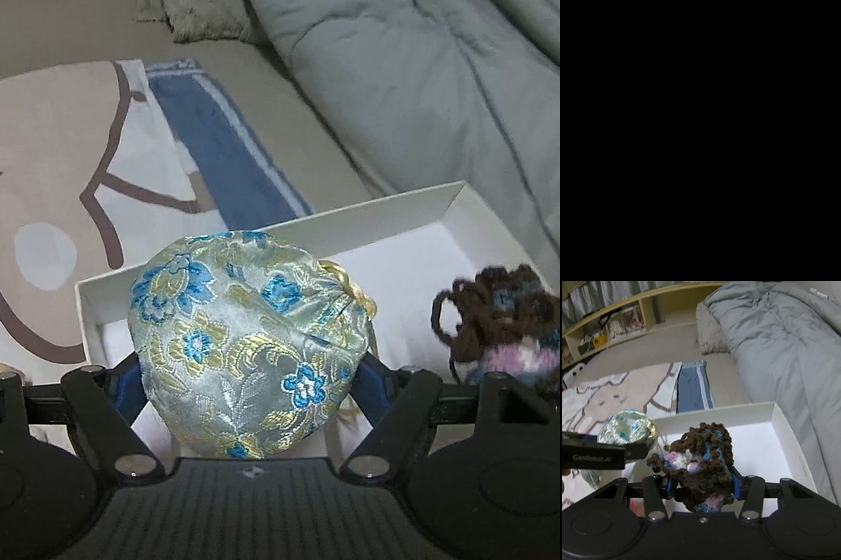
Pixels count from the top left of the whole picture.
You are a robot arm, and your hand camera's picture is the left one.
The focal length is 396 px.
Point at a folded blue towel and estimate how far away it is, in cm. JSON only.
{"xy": [221, 153], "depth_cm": 33.8}
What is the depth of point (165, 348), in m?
0.117
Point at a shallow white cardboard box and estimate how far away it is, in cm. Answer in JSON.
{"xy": [389, 211], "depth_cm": 28.3}
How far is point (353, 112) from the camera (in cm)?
38.0
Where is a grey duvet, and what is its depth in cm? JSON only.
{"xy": [438, 31], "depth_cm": 39.3}
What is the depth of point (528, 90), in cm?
30.1
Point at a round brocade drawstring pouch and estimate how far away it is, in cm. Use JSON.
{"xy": [248, 343], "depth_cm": 11.5}
